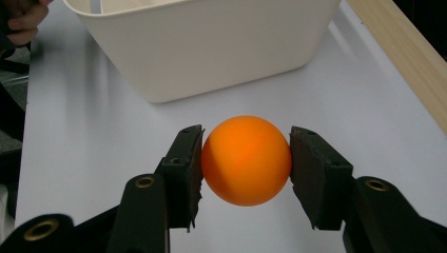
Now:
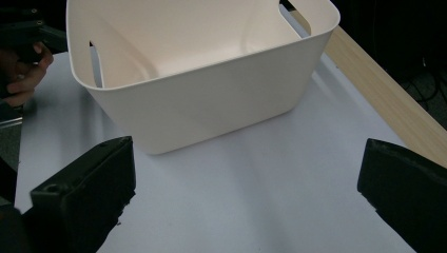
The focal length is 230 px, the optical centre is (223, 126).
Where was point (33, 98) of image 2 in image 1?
[39, 40]
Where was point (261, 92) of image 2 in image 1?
[271, 38]
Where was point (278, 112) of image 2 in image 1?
[289, 66]
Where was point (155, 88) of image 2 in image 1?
[151, 18]
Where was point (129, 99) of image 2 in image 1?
[124, 31]
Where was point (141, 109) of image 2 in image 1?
[139, 44]
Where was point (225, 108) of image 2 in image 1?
[230, 54]
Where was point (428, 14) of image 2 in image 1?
out of view
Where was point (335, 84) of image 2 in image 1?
[357, 42]
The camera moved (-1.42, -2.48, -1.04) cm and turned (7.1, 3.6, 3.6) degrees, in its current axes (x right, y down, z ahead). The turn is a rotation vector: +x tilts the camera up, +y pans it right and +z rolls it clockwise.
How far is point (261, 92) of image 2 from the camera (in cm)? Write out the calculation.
In image 1: (271, 38)
Lens distortion: small
Without the rotation = (271, 38) rotated by (-7.1, -3.6, -3.6) degrees = (250, 68)
Parallax in y = 68 - 92 = -24 px
Pixels from centre = 68 - 126 = -58 px
Depth = (focal length * move down - pixels from centre * move ahead) / parallax = (230 * (-2.48) - (-58) * (-1.04)) / (-24) = (-570.4 - 60.32) / (-24) = -630.72 / (-24) = 26.3 cm
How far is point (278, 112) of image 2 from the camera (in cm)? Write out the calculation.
In image 1: (289, 66)
Lens distortion: small
Without the rotation = (289, 66) rotated by (-7.1, -3.6, -3.6) degrees = (269, 93)
Parallax in y = 93 - 112 = -19 px
Pixels from centre = 93 - 126 = -33 px
Depth = (focal length * move down - pixels from centre * move ahead) / parallax = (230 * (-2.48) - (-33) * (-1.04)) / (-19) = (-570.4 - 34.32) / (-19) = -604.72 / (-19) = 31.8 cm
